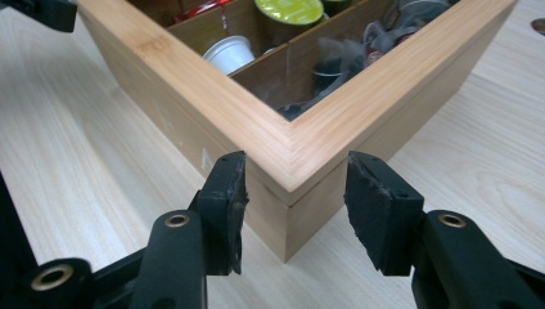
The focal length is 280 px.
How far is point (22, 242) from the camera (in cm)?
18.4
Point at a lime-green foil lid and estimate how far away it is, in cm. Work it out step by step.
Position in the image: (305, 13)
Edge pixels: (262, 12), (323, 12)
Size in pixels = 323 - 262 = 61 px
Real size ≈ 4.8 cm
Depth = focal length · real size / size in pixels = 280 · 4.8 / 61 = 22.0 cm
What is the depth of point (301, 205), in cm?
11.8
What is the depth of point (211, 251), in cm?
7.2
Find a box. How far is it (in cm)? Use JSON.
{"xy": [215, 119], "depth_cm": 11.9}
